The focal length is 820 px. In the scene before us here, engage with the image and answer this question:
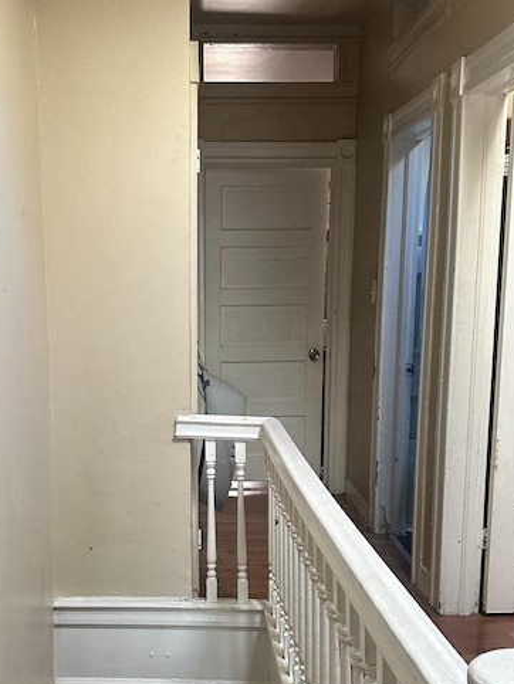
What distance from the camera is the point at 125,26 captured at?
265 centimetres

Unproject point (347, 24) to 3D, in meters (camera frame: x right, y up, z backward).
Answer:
(0.50, 1.79, -5.03)

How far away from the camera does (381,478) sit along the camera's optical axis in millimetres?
4469

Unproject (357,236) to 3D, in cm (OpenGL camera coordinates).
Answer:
(59, 62, -509)

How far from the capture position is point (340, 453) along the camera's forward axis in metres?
5.25

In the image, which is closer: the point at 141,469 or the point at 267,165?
the point at 141,469

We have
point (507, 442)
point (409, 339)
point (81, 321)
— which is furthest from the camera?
point (409, 339)

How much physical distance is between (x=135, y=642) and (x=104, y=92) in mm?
1840

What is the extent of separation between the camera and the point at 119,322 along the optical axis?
2723mm

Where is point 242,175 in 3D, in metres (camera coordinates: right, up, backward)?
(-0.10, 1.00, -5.17)

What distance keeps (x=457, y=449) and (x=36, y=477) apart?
177 centimetres

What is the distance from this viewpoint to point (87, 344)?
8.89ft

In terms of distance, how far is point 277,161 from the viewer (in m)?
5.11

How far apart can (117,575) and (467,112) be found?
2132 millimetres

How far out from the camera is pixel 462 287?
10.9 feet

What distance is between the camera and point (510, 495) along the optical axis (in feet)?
11.0

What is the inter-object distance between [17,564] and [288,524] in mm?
746

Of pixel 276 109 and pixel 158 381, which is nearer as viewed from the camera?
pixel 158 381

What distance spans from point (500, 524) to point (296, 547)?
4.97 feet

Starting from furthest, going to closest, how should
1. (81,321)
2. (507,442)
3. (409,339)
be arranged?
1. (409,339)
2. (507,442)
3. (81,321)

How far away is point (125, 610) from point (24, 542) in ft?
2.30

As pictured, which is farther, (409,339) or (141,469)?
(409,339)

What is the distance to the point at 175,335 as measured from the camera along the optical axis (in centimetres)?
276
